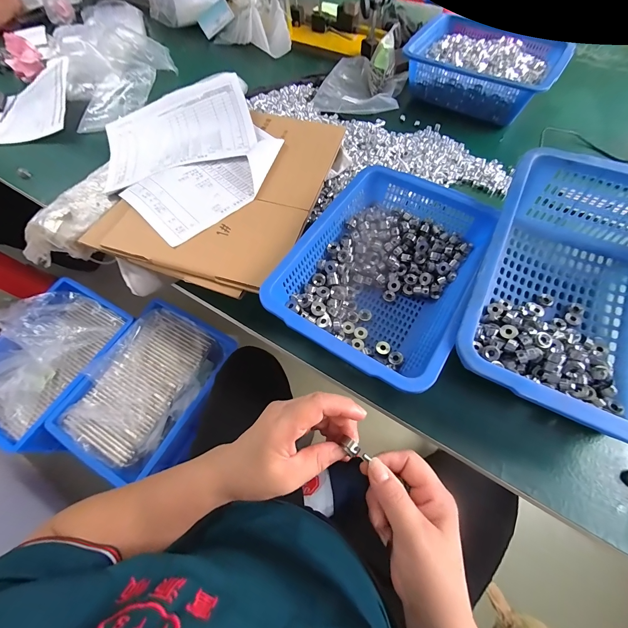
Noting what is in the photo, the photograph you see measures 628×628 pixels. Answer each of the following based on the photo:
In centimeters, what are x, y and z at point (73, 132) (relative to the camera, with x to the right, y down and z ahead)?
(-53.9, -40.6, 65.5)

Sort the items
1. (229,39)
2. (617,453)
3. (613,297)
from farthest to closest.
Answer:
(229,39) → (613,297) → (617,453)

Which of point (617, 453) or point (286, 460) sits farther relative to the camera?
point (617, 453)

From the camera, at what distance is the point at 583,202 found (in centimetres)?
43.1

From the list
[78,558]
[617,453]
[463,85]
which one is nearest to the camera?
[78,558]

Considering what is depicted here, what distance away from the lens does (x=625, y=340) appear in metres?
0.411

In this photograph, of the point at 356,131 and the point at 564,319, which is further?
the point at 356,131

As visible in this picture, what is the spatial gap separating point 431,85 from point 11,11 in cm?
120.3

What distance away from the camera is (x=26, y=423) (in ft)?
2.350

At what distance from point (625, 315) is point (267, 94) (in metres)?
0.830

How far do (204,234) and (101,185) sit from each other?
0.280m

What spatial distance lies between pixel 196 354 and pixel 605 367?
0.796 metres

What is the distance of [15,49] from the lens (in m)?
0.710

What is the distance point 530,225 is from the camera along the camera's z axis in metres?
0.476

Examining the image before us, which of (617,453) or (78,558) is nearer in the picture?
(78,558)

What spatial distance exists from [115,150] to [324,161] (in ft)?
1.374

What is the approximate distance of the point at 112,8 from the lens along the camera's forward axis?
876 mm

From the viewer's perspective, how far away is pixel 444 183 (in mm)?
571

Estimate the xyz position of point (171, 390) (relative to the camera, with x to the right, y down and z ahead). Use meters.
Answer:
(-0.360, 0.194, 0.739)

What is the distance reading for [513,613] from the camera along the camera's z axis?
82.0 cm

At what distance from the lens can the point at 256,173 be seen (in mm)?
500

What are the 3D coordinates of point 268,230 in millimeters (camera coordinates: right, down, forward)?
(-71, -129, 449)

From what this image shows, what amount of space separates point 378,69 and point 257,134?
383mm
